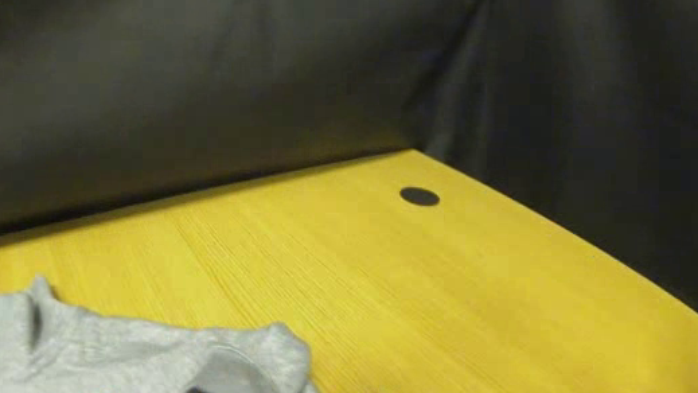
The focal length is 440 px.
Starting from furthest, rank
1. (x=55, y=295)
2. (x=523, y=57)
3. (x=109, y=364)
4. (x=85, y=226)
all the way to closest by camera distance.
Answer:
(x=523, y=57)
(x=85, y=226)
(x=55, y=295)
(x=109, y=364)

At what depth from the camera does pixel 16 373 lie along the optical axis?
0.196 metres

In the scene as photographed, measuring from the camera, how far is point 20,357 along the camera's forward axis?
0.686 feet

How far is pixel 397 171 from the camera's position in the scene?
0.575 meters

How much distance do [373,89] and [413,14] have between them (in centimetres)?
13.8

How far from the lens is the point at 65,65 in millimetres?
332

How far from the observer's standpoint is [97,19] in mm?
334

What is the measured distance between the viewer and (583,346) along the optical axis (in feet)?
1.012

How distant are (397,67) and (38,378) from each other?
0.546m

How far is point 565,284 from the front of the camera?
0.387 m

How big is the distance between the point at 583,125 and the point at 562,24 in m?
0.195

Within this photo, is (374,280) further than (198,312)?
Yes

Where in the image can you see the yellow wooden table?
(533, 319)

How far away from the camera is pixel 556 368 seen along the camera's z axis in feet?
0.932

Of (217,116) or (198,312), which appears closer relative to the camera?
(198,312)

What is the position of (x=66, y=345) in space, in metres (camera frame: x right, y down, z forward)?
(-0.191, 0.117, 0.234)

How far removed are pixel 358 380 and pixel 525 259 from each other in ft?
0.813

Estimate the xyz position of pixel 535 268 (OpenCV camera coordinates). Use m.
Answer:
(0.194, 0.077, 0.407)
